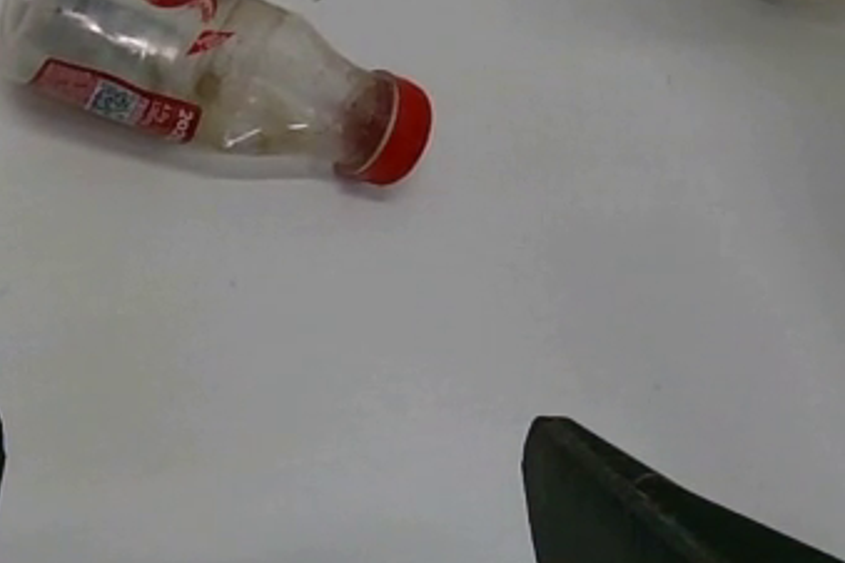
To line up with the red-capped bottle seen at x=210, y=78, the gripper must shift left.
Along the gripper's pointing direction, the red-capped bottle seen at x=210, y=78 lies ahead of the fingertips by 17 centimetres.
